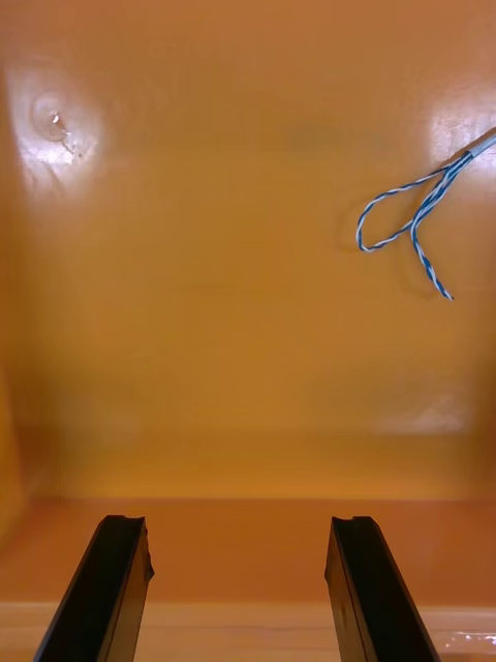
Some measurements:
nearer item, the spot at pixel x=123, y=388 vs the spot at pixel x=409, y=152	the spot at pixel x=409, y=152
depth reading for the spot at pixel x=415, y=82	0.178 meters
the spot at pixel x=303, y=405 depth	0.229 meters
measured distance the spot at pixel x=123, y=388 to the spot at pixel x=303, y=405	0.101 meters
